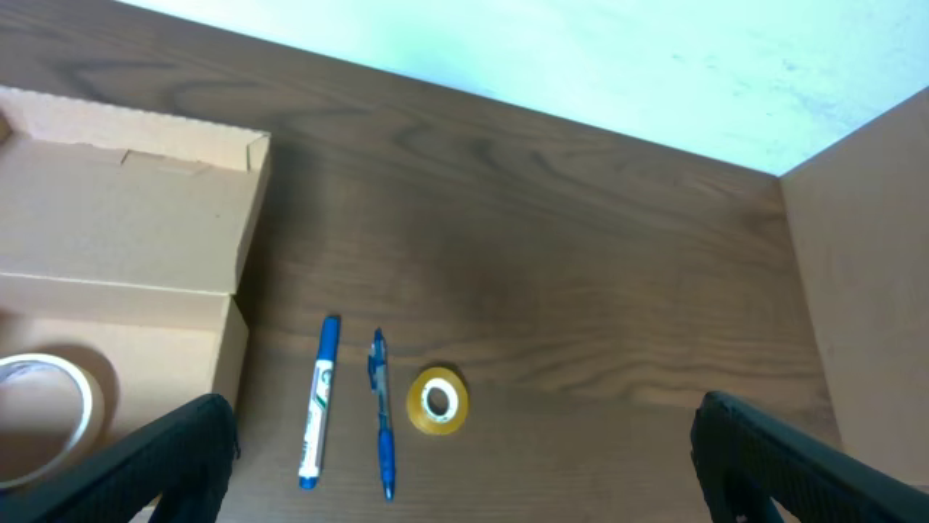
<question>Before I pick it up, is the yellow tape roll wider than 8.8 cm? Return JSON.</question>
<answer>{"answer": false}</answer>
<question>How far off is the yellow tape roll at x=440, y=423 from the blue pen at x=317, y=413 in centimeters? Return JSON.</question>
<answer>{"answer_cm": 10.6}</answer>
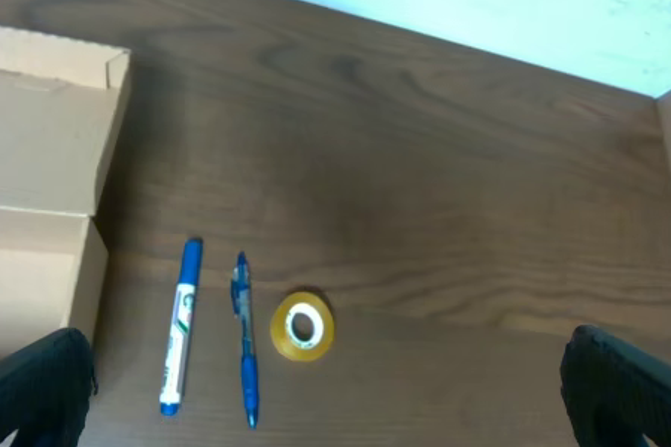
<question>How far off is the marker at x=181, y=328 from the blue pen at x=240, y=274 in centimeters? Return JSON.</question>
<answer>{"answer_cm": 6.9}</answer>
